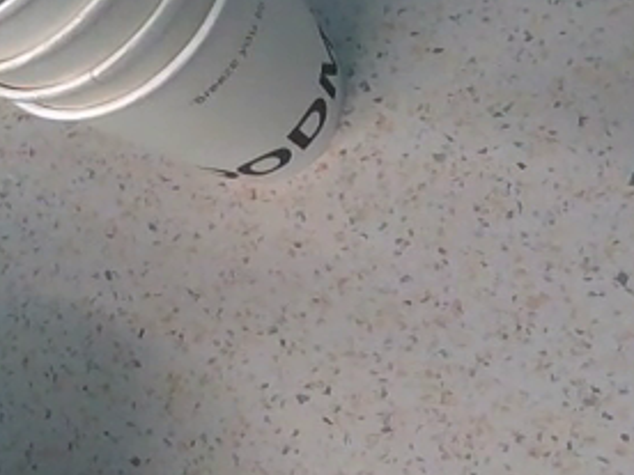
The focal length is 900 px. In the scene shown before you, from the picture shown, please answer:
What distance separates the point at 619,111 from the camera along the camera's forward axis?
293mm

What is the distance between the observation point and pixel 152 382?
0.334m

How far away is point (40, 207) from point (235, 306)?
10.6 cm

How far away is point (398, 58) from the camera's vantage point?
1.072 ft

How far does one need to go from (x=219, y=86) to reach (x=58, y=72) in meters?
0.052

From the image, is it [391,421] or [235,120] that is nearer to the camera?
[235,120]

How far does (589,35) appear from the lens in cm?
30.2

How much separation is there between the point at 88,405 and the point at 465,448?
0.147 metres

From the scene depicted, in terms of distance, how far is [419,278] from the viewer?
304 mm

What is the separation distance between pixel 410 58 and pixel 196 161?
87 mm

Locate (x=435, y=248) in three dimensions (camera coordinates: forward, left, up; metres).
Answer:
(0.305, -0.039, -0.004)

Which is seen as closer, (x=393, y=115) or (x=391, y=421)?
(x=391, y=421)

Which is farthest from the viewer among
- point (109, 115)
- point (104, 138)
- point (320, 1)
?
point (104, 138)

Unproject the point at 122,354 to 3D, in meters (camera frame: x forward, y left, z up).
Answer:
(0.342, 0.075, -0.045)

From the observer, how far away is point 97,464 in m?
0.335

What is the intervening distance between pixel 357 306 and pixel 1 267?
0.163 meters

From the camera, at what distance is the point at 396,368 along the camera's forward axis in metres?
0.300

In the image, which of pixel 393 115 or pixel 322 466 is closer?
pixel 322 466

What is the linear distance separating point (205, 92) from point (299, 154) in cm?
7.5

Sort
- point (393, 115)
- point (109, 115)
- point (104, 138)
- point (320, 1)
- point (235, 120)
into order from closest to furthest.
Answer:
point (109, 115), point (235, 120), point (393, 115), point (320, 1), point (104, 138)

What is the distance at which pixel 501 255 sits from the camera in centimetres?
29.6

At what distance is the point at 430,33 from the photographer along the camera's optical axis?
1.063 ft

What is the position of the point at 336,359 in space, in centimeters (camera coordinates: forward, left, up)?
(30.9, -0.6, -4.2)
